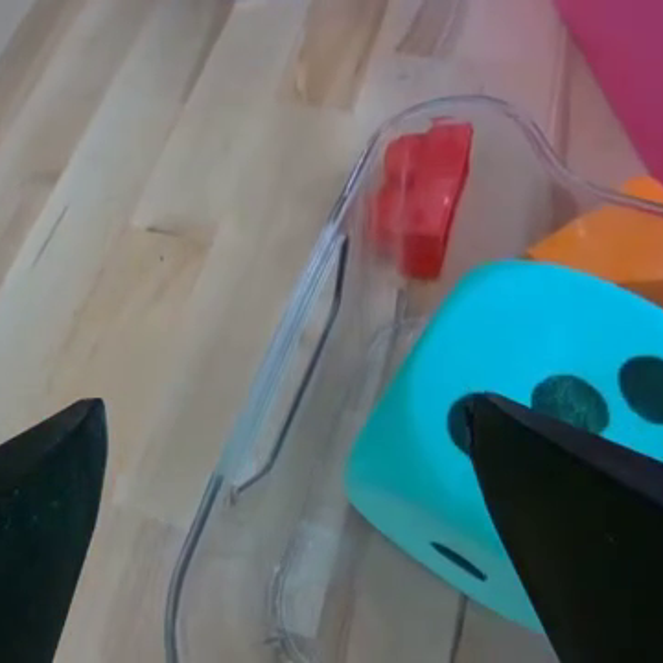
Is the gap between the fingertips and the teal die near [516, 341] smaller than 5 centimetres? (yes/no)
no
